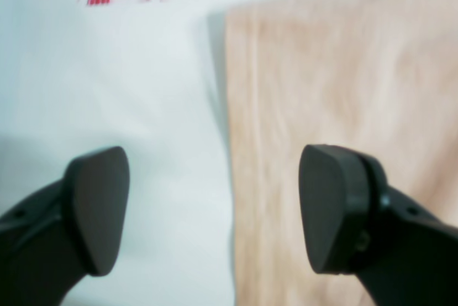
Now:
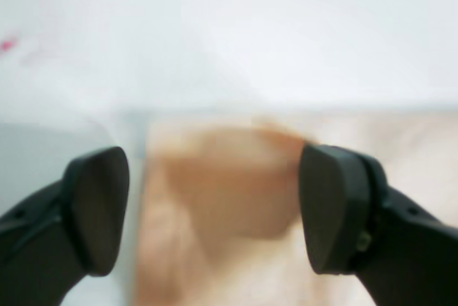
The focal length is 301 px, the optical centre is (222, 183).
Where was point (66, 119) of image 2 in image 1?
[176, 37]
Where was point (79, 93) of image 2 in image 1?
[182, 21]
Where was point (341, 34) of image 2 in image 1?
out of view
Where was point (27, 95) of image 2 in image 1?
[154, 29]
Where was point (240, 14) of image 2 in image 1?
out of view
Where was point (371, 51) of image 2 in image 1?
out of view
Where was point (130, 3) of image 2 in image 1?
out of view
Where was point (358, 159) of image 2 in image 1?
on the gripper
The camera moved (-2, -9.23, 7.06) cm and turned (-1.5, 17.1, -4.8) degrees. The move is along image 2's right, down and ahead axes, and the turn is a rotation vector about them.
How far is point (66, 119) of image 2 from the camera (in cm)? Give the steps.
Same point in image 1: (176, 37)
Lens distortion: small
With the camera's turn undone = (176, 37) rotated by (1.5, -17.1, 4.8) degrees = (90, 5)
Parallax in y = 5 − 119 = -114 px
Pixels from centre = 5 − 183 = -178 px
Depth = (focal length × move down − pixels from centre × move ahead) / parallax = (301 × (-9.23) − (-178) × 7.06) / (-114) = (-2778.23 − (-1256.68)) / (-114) = -1521.55 / (-114) = 13.3 cm
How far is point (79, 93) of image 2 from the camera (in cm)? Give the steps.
Same point in image 1: (182, 21)
Lens distortion: small
With the camera's turn undone = (182, 21) rotated by (1.5, -17.1, 4.8) degrees = (99, -11)
Parallax in y = -11 − 93 = -104 px
Pixels from centre = -11 − 183 = -194 px
Depth = (focal length × move down − pixels from centre × move ahead) / parallax = (301 × (-9.23) − (-194) × 7.06) / (-104) = (-2778.23 − (-1369.64)) / (-104) = -1408.59 / (-104) = 13.5 cm
